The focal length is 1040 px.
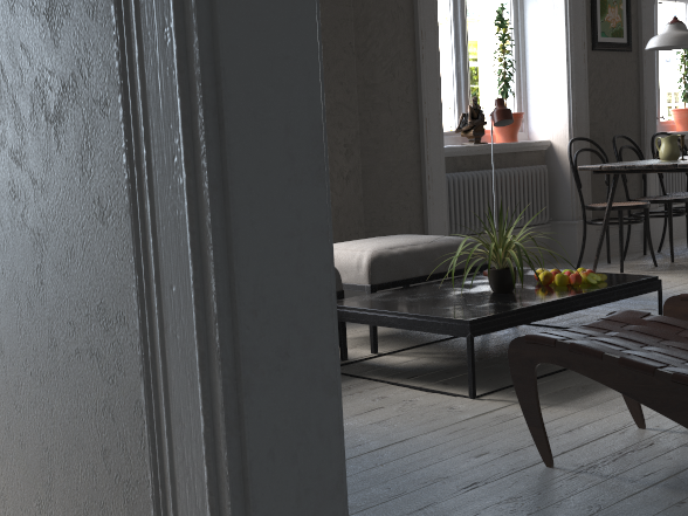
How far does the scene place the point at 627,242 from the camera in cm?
754

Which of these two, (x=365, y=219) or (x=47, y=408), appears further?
(x=365, y=219)

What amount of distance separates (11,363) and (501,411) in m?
2.08

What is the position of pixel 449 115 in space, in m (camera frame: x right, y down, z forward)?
(1.27, -1.72, 12.47)

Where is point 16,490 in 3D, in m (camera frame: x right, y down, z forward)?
(-0.62, 0.44, 1.96)

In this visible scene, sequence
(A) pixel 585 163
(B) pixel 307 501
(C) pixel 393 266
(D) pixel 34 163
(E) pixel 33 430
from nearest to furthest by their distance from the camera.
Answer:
(B) pixel 307 501
(D) pixel 34 163
(E) pixel 33 430
(C) pixel 393 266
(A) pixel 585 163

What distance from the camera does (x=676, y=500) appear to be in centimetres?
266

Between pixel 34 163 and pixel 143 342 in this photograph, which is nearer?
pixel 143 342

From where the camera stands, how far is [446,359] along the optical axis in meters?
4.51

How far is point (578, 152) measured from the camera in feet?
23.6

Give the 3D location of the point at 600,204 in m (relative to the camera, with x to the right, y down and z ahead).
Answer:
(1.80, -0.38, 7.24)

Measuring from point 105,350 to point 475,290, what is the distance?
9.86ft

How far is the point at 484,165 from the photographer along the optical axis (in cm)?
719

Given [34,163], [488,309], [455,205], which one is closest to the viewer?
[34,163]

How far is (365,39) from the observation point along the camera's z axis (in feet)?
20.0

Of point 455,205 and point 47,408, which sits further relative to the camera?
point 455,205

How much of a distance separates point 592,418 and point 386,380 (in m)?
0.97

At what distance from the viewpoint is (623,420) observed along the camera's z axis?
134 inches

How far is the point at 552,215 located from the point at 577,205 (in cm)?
21

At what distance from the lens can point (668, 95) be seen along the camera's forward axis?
15776mm

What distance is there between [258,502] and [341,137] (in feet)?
14.5

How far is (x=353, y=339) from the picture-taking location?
200 inches

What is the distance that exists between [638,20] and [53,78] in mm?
7086
